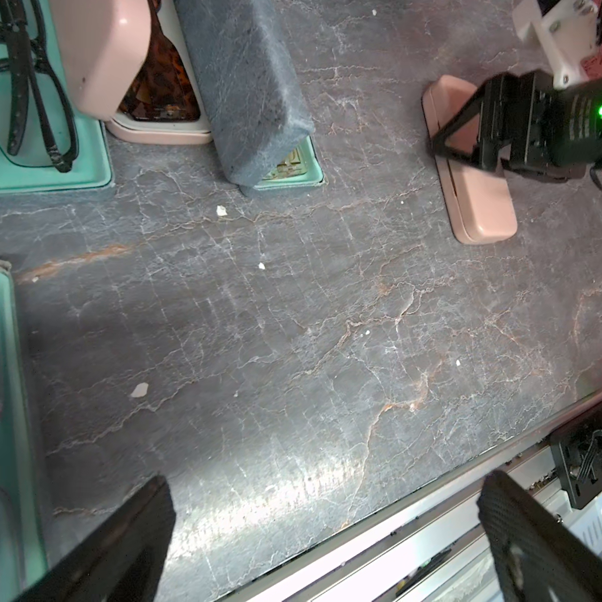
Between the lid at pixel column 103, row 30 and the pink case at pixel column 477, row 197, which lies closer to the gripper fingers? the lid
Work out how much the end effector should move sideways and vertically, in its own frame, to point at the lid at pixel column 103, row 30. 9.8 cm to the left and 11.9 cm up
